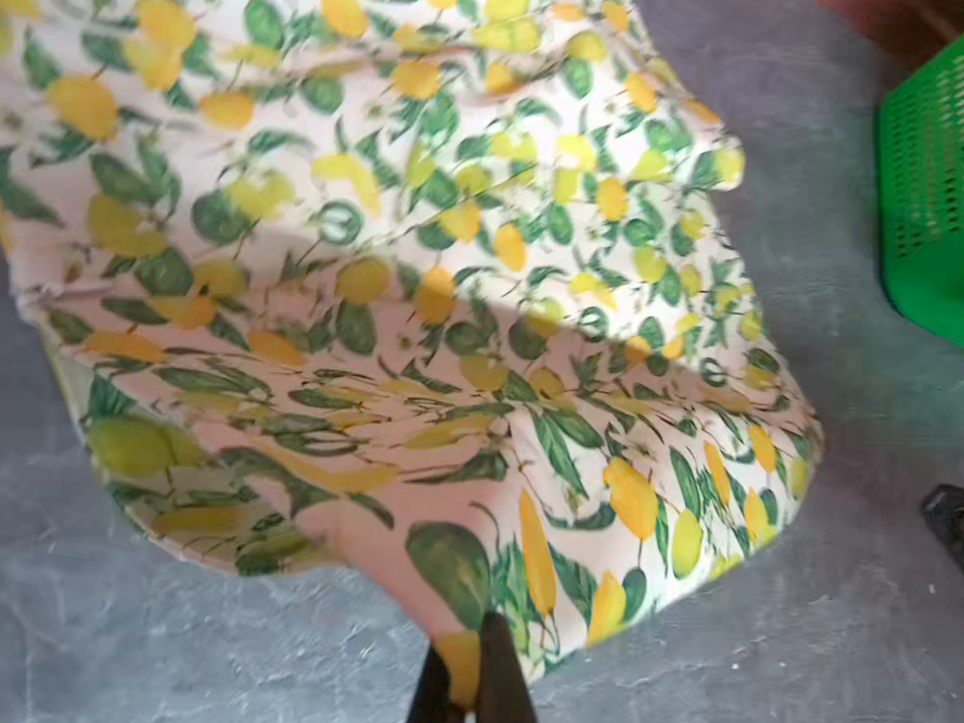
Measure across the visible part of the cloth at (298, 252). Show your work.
Physical size: about 32.1 cm
Edges: (38, 326), (727, 132)
Apparent size = sqrt((727 - 38)^2 + (326 - 132)^2) = 716 px
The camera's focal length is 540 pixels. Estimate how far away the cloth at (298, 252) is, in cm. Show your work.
Depth = focal length * physical size / apparent size = 540 * 32.1 / 716 = 24.2 cm
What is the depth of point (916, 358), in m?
0.426
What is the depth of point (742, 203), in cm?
36.8
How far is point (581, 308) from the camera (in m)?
0.273
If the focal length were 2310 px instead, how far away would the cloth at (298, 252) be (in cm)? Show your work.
Depth = focal length * physical size / apparent size = 2310 * 32.1 / 716 = 103.6 cm
